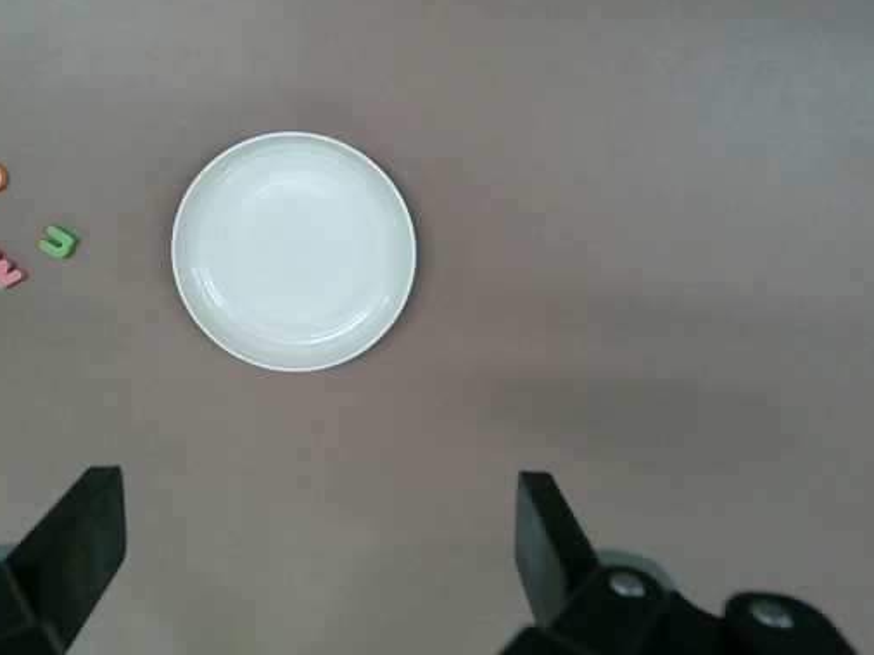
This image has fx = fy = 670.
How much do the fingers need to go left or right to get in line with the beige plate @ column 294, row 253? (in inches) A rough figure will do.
Left 2 in.
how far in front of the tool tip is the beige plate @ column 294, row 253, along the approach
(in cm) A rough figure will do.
40 cm.
